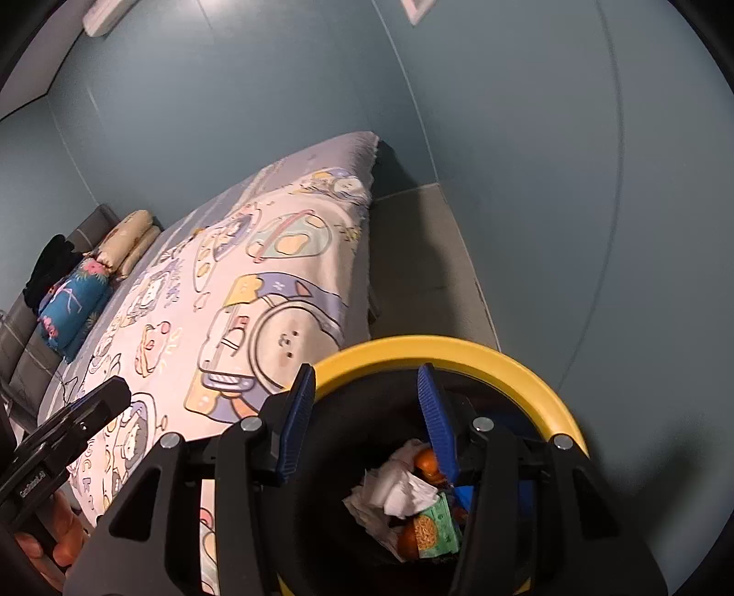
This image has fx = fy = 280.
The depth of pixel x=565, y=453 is 6.1cm.
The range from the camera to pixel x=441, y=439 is 8.3cm.
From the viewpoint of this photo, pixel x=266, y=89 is 118.7cm away.
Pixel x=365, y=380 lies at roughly 24.3cm from the camera.
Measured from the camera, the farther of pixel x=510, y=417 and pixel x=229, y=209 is pixel x=229, y=209.
